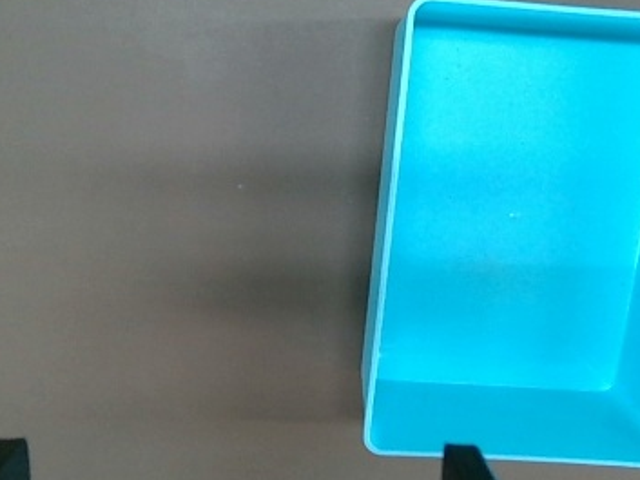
(1) Guess how far pixel 588,124 is from the lens. A rough figure will do.
Solution: 558 millimetres
(2) What's the distance from my viewpoint to the empty bin at 555,241? A rough figure will do.
Solution: 582 millimetres
(3) Pixel 359,122 is how far from the camera? A rough figure will do.
Solution: 549 millimetres
(4) What's the distance from my viewpoint to pixel 314,241? A rough figure will do.
Solution: 572 millimetres
(5) How much distance separates the camera from pixel 327,209? A rough figure will do.
Solution: 565 millimetres
(6) In three-dimensional space, how far apart are pixel 327,209 and the empty bin at 555,241? A rough figure will do.
Solution: 189 millimetres
(7) Depth estimate for pixel 162,22, please. A rough figure will do.
Solution: 520 millimetres
(8) Range to pixel 185,345? A rough figure will do.
Solution: 589 millimetres
